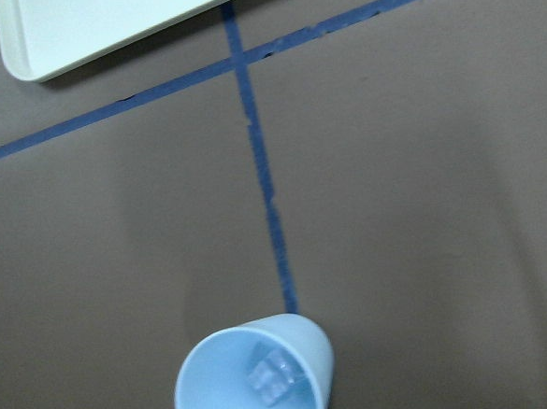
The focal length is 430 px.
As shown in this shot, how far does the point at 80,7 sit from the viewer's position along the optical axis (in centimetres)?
34.4

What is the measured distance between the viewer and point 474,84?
25.9 centimetres

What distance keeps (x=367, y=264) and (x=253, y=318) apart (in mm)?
87

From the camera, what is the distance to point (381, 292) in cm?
27.1

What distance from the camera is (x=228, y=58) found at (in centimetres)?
30.7

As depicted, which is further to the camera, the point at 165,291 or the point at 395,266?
the point at 165,291

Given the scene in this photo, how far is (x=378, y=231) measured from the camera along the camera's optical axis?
27.3 centimetres

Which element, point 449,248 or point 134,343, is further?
point 134,343

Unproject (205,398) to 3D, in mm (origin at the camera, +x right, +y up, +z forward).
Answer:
(-37, -106, 237)

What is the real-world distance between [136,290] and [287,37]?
0.699ft

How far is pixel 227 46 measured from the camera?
308 millimetres

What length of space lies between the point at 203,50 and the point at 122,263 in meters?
0.17

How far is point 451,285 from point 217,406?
154mm

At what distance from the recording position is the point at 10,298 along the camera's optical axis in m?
0.36

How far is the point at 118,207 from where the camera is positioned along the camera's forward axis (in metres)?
0.33

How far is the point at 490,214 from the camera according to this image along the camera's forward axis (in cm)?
25.4

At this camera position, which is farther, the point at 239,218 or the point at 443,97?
the point at 239,218

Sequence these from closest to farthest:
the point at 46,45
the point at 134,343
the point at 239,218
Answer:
the point at 239,218, the point at 134,343, the point at 46,45

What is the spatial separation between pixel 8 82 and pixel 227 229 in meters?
0.24

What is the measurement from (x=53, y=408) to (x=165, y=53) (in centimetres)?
29.4

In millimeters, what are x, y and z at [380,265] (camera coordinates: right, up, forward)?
(67, -39, 272)

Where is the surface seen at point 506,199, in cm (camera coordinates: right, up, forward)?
(13.6, 0.3, 25.2)

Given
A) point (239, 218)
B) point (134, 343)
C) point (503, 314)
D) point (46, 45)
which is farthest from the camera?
point (46, 45)
